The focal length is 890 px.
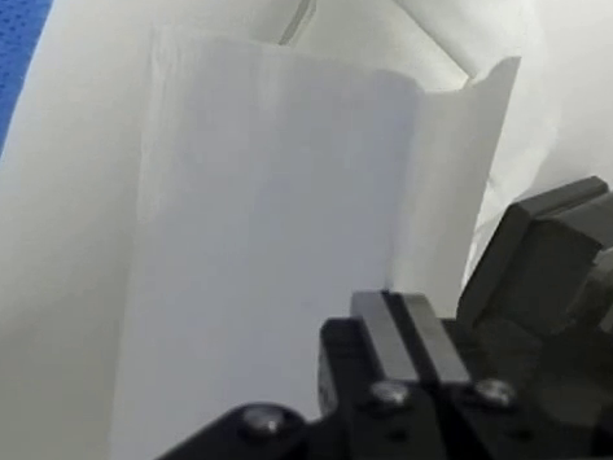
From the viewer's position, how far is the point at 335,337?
0.158 m

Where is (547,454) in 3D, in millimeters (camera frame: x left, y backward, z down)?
(-31, -118, 29)

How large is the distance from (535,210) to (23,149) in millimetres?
489

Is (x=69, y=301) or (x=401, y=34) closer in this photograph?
(x=69, y=301)

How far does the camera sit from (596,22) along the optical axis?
63.0 centimetres

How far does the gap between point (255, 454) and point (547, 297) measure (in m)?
0.620

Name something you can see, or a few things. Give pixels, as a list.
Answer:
- paper [253,232]

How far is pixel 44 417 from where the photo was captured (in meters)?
0.378

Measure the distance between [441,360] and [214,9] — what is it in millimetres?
210

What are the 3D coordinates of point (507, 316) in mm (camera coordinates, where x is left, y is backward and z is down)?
(-157, -722, 69)

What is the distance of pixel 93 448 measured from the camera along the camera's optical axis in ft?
1.390

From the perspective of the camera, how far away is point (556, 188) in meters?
0.763

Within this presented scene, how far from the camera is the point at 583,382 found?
70.4 cm

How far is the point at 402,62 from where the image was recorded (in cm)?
43.8

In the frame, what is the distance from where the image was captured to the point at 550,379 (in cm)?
71.3

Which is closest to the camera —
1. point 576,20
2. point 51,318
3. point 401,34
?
point 51,318

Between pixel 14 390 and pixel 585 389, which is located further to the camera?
pixel 585 389

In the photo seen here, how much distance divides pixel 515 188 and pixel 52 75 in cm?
44.9
